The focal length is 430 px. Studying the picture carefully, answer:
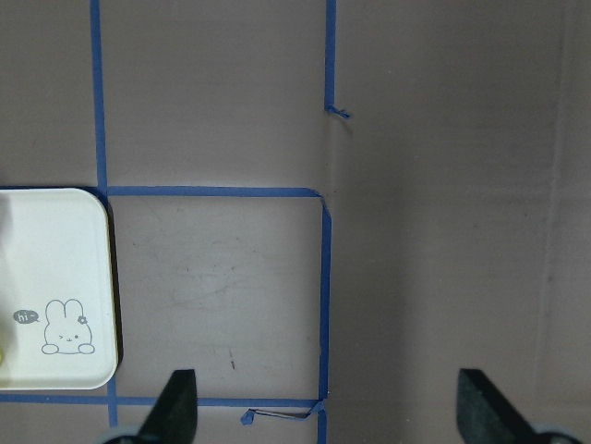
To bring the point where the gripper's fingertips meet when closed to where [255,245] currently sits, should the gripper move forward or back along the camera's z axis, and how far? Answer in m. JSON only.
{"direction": "forward", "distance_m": 0.306}

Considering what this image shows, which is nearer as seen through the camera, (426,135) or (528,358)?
(426,135)

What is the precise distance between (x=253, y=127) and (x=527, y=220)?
30.9 cm

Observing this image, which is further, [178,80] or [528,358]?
[528,358]

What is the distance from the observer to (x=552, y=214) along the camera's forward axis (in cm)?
45.9

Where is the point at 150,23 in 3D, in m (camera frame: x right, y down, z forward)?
(-0.151, -0.204, 0.437)

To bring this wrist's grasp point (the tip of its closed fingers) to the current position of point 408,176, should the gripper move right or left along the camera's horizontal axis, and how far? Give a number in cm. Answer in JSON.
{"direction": "right", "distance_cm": 10.5}

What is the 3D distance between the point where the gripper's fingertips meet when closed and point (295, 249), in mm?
307

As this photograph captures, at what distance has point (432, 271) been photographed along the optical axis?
46.7cm

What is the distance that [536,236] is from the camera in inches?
18.18

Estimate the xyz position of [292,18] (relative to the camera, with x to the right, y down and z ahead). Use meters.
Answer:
(-0.006, -0.209, 0.435)

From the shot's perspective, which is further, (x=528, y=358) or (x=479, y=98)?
(x=528, y=358)

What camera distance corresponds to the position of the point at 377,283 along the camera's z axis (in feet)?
1.541

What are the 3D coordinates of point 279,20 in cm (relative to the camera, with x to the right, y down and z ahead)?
(-1.9, -20.6, 43.6)

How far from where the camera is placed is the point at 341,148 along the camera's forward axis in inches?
17.77

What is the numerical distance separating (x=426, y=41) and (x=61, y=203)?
41.9 centimetres

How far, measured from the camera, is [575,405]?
0.487 metres

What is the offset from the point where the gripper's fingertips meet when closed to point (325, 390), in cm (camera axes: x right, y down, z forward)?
(1.9, 13.2, 32.6)

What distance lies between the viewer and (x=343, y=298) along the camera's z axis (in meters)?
0.472

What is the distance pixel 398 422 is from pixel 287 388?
134 millimetres

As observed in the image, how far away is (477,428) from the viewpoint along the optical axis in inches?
5.06

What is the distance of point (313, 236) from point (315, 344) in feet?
0.402

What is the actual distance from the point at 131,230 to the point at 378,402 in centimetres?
33.6

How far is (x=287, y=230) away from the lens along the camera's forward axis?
463mm

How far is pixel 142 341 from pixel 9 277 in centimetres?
16.2
